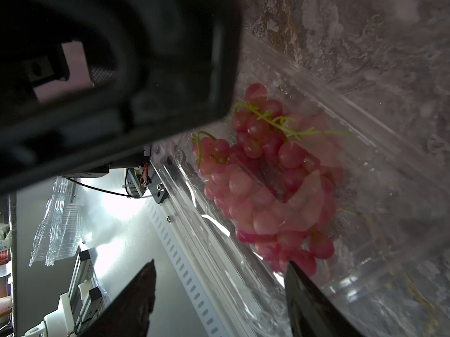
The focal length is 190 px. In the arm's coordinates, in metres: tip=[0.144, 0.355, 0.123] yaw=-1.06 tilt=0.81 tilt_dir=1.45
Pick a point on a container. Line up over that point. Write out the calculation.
Container: at (401, 207)
Going straight down, the gripper lands at: (266, 240)
Offset right in the picture ≈ 0.073 m
Offset up in the picture ≈ 0.023 m
Picture right, in the arm's axes = (cos(yaw), sin(yaw)) = (cos(-1.06), sin(-1.06)) = (0.489, -0.872)
Picture up, in the arm's axes = (-sin(yaw), cos(yaw)) = (0.872, 0.489)
Move = offset right × picture right + offset up × picture up = 0.073 × (0.489, -0.872) + 0.023 × (0.872, 0.489) = (0.056, -0.052) m
Target = tip + move = (0.144, 0.355) + (0.056, -0.052) = (0.200, 0.303) m
Distance to move = √(0.056² + (-0.052)²) = 0.076 m
Lined up before the move (within 0.02 m)? 0.076 ≥ 0.02, so no
